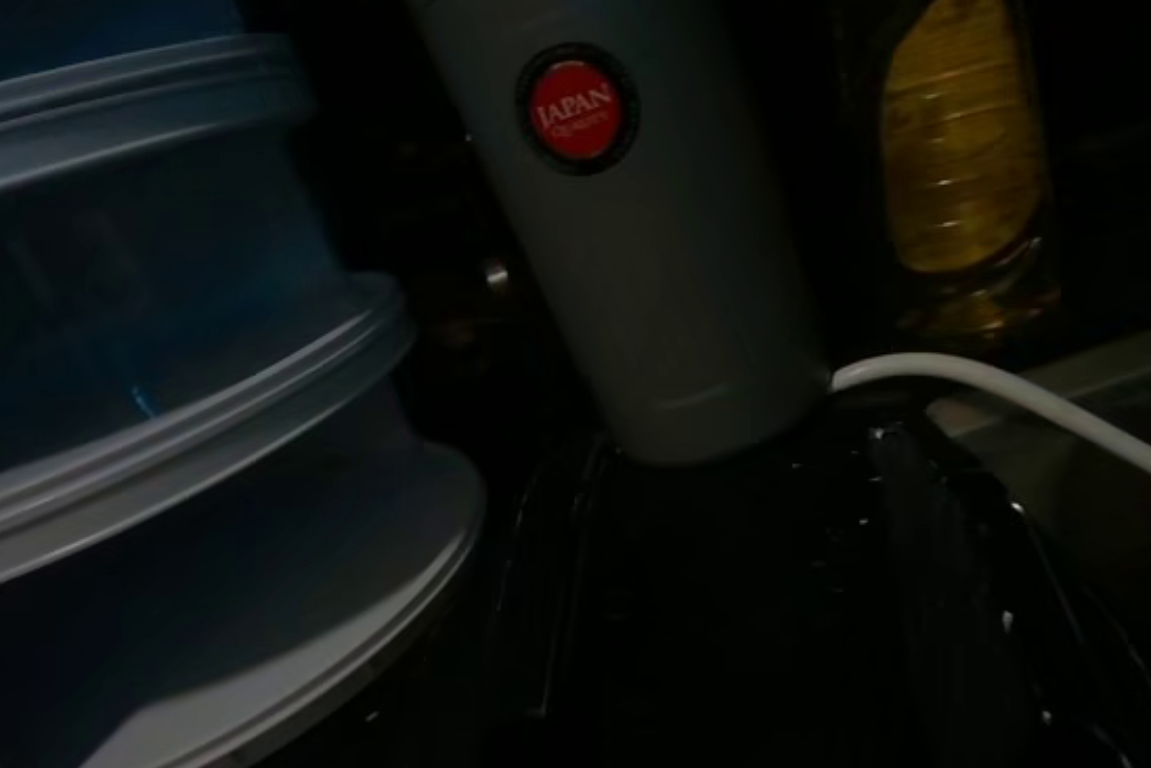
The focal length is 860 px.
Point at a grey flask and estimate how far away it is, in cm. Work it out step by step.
Position in the image: (615, 175)
Edges: (508, 215), (750, 103)
Apparent size = sqrt((750 - 508)^2 + (215 - 103)^2) = 267 px
True size ≈ 10.9 cm
Depth = focal length * true size / apparent size = 860 * 10.9 / 267 = 35.1 cm
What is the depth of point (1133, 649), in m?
0.066
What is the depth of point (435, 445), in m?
0.440
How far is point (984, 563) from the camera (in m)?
0.075
